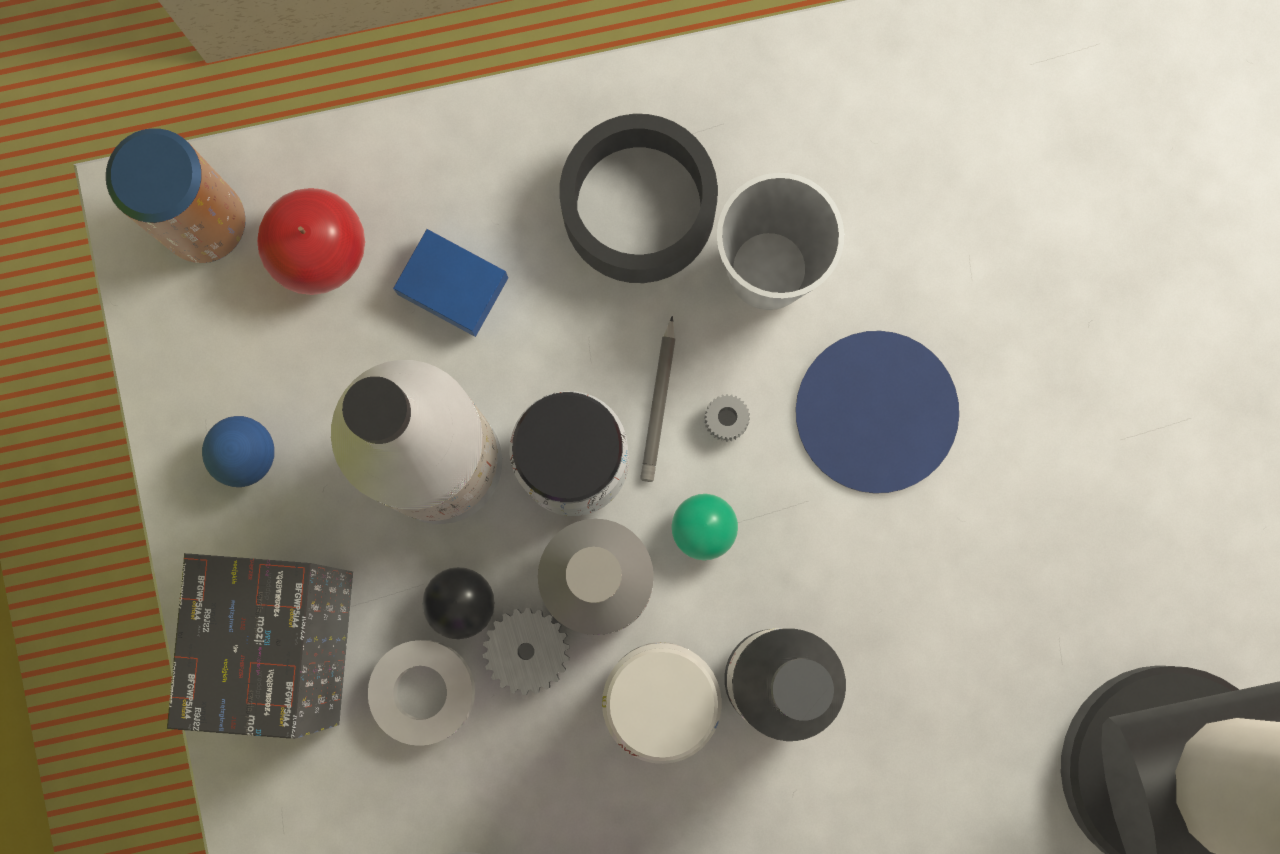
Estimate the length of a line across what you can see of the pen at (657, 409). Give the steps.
Physical span ≈ 10.2 cm
Opposite edges: (646, 481), (672, 316)
Apparent span = √((672 - 646)² + (481 - 316)²) = 167 px
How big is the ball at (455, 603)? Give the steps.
Physical span ≈ 4.2 cm
Opposite edges: (422, 603), (494, 603)
Apparent span = 494 - 422 = 72 px
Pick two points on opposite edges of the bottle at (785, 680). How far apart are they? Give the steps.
Physical span ≈ 5.8 cm
Opposite edges: (785, 629), (785, 740)
Apparent span = 740 - 629 = 111 px
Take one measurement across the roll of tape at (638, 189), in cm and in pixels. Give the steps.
Physical span ≈ 10.0 cm
Opposite edges: (638, 114), (638, 282)
Apparent span = 282 - 114 = 168 px
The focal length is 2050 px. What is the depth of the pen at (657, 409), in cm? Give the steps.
Distance from the camera = focal length · physical span / apparent span = 2050 · 10.2 / 167 = 125.2 cm
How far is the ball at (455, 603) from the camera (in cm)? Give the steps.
Distance from the camera = focal length · physical span / apparent span = 2050 · 4.2 / 72 = 119.6 cm
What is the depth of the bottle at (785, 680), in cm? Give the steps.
Distance from the camera = focal length · physical span / apparent span = 2050 · 5.8 / 111 = 107.1 cm
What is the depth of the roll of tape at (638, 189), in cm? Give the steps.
Distance from the camera = focal length · physical span / apparent span = 2050 · 10.0 / 168 = 122.0 cm
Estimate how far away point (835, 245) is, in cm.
115.6
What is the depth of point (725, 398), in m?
1.231
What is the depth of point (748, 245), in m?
1.255
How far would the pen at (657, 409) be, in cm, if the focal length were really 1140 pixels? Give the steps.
Distance from the camera = focal length · physical span / apparent span = 1140 · 10.2 / 167 = 69.6 cm
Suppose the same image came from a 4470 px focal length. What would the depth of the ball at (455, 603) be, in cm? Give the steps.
Distance from the camera = focal length · physical span / apparent span = 4470 · 4.2 / 72 = 260.8 cm
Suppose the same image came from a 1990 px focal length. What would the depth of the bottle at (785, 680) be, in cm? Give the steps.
Distance from the camera = focal length · physical span / apparent span = 1990 · 5.8 / 111 = 104.0 cm
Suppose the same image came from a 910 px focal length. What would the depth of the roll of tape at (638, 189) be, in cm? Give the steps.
Distance from the camera = focal length · physical span / apparent span = 910 · 10.0 / 168 = 54.2 cm
